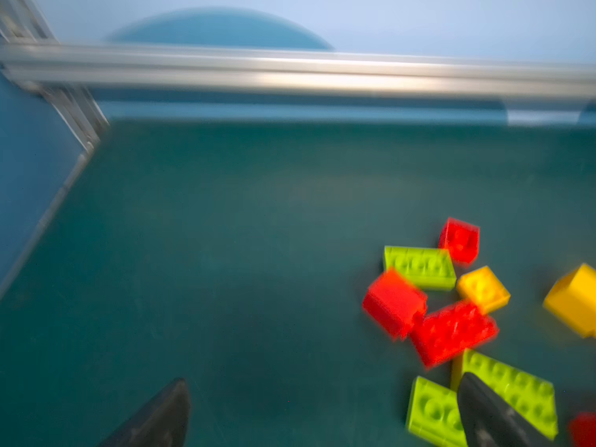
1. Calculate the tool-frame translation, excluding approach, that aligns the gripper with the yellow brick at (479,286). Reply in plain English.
The alignment correction needed for the yellow brick at (479,286) in the gripper frame is 14.5 cm right and 6.3 cm down.
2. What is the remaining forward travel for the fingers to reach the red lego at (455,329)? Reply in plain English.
Around 9.6 cm to go.
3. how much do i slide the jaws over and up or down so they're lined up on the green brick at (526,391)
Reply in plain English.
Needs 14.8 cm right and 9.4 cm down to point at the green brick at (526,391).
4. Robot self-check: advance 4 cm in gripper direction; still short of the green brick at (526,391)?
Yes.
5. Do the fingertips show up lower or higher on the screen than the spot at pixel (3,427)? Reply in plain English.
The fingertips are higher in the camera image.
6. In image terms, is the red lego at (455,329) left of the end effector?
No.
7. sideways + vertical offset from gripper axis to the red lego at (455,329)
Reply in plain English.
Aligning the claw with the red lego at (455,329) in gripper coordinates takes 10.9 cm right and 7.4 cm down.
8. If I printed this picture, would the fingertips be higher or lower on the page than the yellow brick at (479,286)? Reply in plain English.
The fingertips are lower in the picture.
